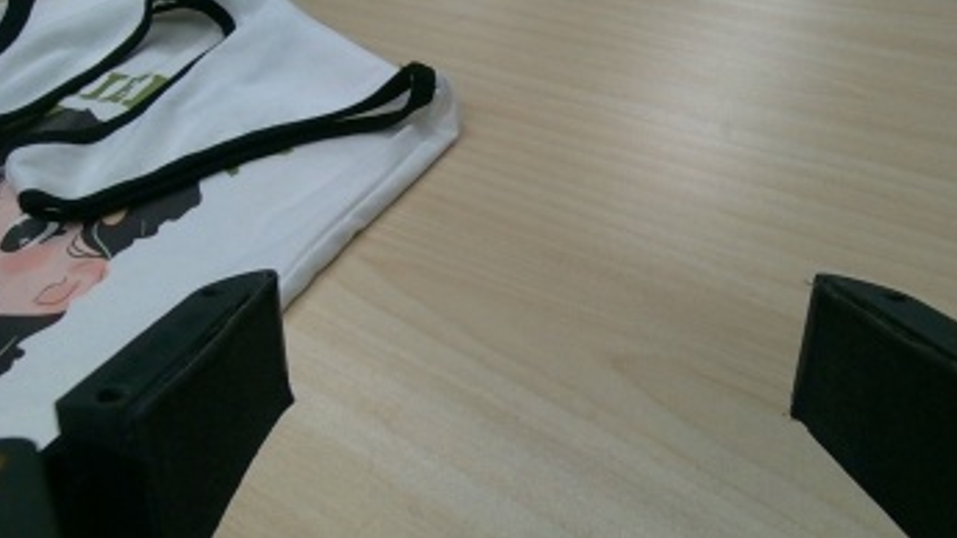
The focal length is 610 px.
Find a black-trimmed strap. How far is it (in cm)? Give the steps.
Position in the image: (361, 117)
Edge pixels: (35, 216), (436, 84)
Size in pixels = √((436 - 35)² + (216 - 84)²) = 422 px
Real size ≈ 16.9 cm
Distance from the camera = focal length · real size / size in pixels = 610 · 16.9 / 422 = 24.4 cm
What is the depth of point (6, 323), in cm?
21.2
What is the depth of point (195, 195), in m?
0.25
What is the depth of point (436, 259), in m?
0.22
